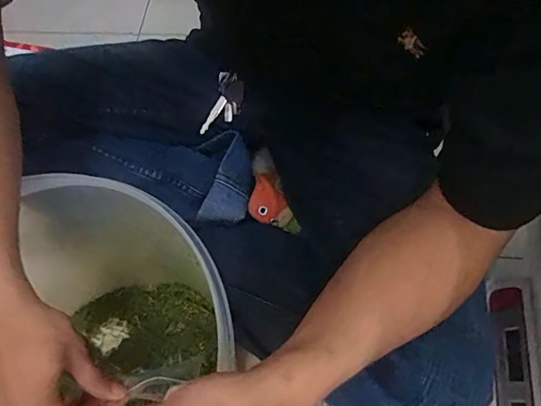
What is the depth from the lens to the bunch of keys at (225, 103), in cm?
51.9
